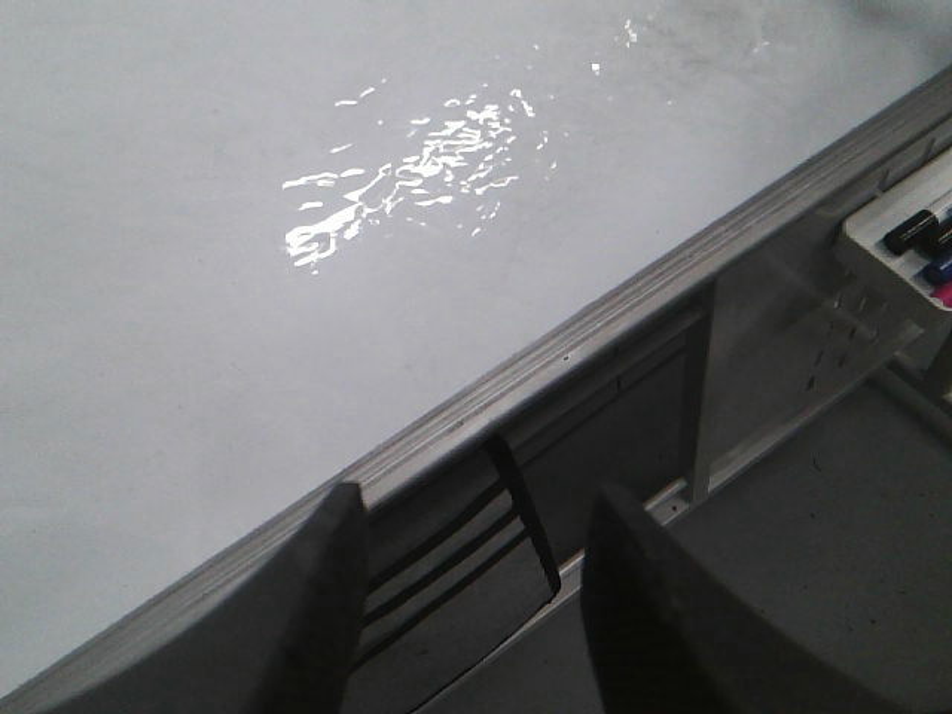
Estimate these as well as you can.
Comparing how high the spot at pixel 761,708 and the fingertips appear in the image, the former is lower.
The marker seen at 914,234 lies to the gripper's right.
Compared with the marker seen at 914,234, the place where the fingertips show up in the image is lower.
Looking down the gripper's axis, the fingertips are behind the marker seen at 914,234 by 35.0 centimetres.
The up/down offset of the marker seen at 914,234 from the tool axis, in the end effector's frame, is 3.5 centimetres down.
